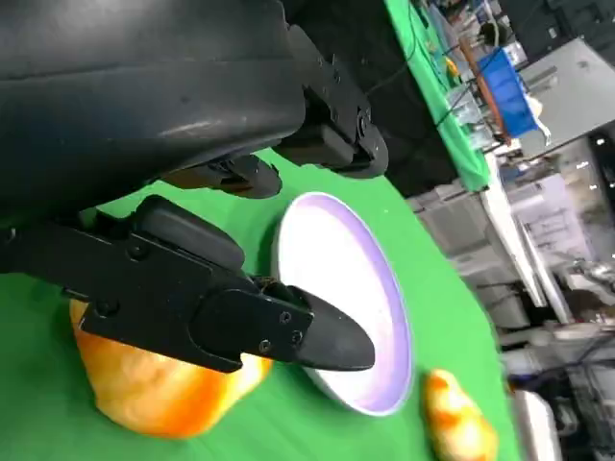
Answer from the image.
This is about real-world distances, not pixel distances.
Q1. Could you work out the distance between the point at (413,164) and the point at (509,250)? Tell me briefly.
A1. Looks like 20.3 inches.

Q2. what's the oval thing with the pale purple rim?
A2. a plate

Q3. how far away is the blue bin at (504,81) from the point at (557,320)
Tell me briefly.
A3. approx 83.4 inches

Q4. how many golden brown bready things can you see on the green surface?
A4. there are two of them.

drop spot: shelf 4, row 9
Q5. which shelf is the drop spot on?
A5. shelf 4

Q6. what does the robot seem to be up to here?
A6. picking up bread

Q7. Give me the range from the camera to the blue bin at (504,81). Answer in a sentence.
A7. It's about 39.3 inches away.

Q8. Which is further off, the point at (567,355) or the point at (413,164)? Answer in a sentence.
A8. The farther one is the point at (567,355).

